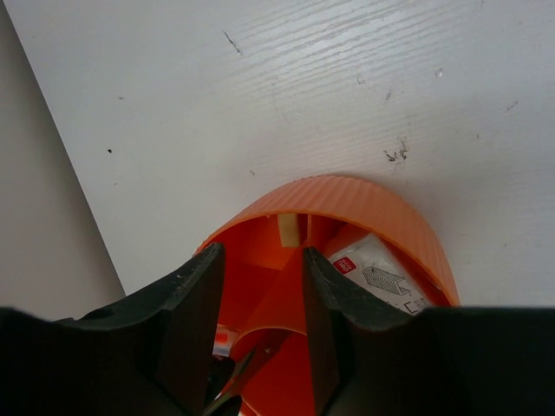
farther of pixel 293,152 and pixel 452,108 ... Pixel 293,152
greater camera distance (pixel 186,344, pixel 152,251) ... Pixel 152,251
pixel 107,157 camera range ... 11.8 inches
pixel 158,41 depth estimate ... 9.6 inches
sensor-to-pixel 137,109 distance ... 10.7 inches
